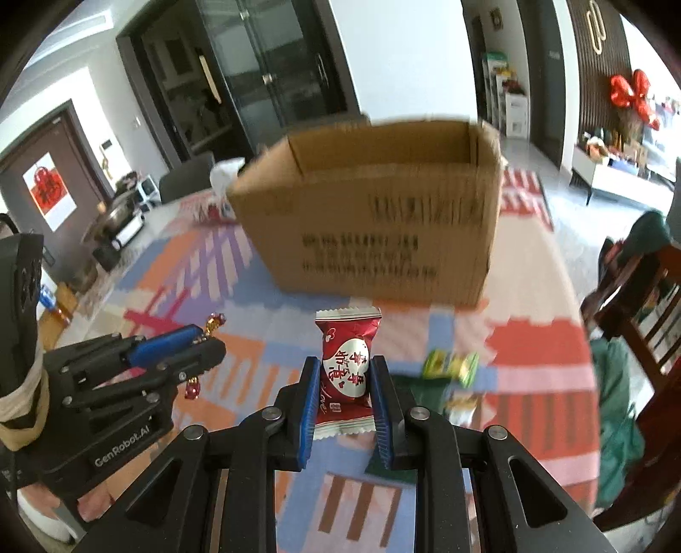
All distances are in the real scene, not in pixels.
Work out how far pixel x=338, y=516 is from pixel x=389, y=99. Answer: ~142.9 centimetres
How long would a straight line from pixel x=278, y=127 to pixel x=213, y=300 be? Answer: ~145.6 centimetres
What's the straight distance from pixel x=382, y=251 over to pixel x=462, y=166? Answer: ~15.8 centimetres
